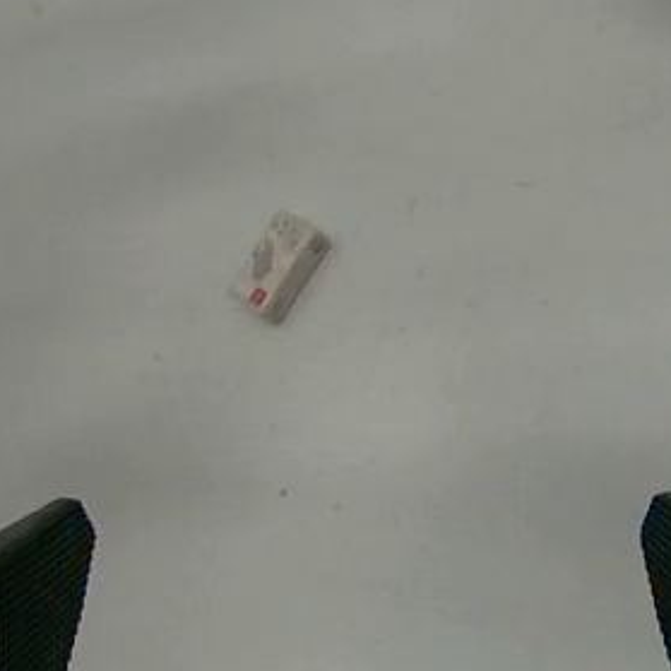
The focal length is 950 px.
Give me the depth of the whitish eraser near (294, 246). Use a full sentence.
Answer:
The camera sees the whitish eraser near (294, 246) at a depth of 49.6cm.
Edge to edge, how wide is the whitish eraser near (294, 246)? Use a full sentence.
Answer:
The whitish eraser near (294, 246) is approximately 3.2cm in width.
